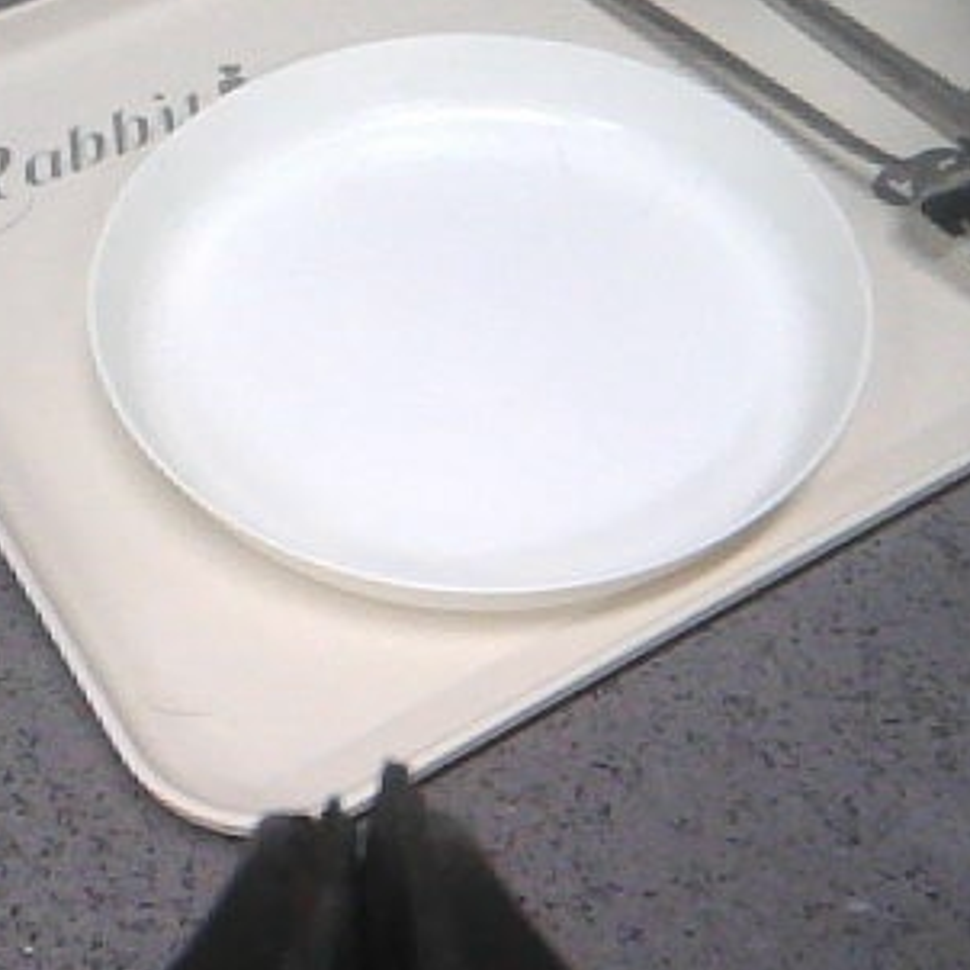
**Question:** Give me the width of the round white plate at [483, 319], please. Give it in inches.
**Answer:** 7.1 inches

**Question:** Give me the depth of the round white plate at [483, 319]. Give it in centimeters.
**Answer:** 38.7 centimeters

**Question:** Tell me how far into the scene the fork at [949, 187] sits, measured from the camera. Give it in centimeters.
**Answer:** 40.6 centimeters

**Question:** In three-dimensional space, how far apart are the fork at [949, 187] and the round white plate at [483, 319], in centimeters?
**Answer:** 12.7 centimeters

